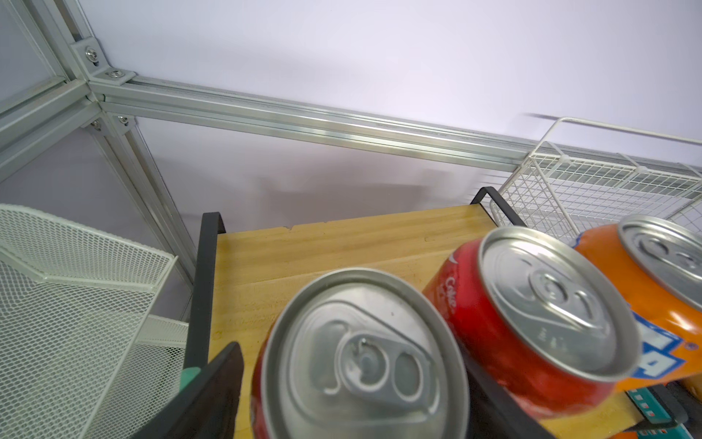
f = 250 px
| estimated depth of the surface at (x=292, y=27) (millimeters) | 232 |
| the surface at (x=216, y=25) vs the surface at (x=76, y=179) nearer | surface at (x=216, y=25) |
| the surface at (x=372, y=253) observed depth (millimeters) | 228 |
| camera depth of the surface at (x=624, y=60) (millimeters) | 242 |
